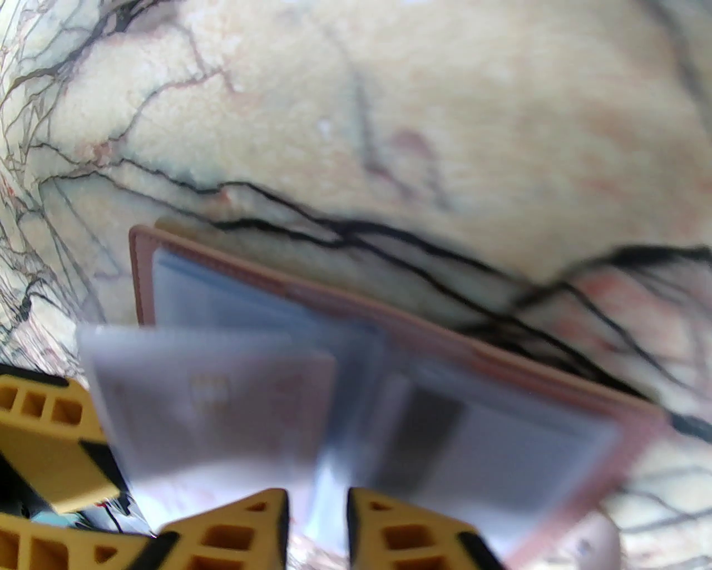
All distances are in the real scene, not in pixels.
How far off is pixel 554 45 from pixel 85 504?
0.179 m

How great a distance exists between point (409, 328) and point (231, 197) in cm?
5.3

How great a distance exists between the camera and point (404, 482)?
0.087m

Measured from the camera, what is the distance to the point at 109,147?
0.107 meters

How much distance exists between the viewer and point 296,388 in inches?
3.33

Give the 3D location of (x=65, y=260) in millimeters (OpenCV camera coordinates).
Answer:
(-123, -13, 147)

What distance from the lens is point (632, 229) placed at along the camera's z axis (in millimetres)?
51

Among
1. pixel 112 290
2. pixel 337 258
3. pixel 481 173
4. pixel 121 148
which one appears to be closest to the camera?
pixel 481 173

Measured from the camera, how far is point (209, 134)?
87 mm

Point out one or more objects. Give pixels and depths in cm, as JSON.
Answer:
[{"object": "blurry card", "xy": [212, 390], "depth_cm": 7.9}]

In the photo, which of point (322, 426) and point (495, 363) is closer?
point (495, 363)

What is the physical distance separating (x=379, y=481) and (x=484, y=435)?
34 millimetres

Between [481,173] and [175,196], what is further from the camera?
[175,196]

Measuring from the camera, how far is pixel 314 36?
0.067 meters

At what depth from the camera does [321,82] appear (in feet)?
0.231

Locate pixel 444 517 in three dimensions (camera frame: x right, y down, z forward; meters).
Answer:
(0.026, 0.049, 0.064)

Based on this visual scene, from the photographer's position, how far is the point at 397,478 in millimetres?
88

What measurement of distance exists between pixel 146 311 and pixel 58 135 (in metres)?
0.093
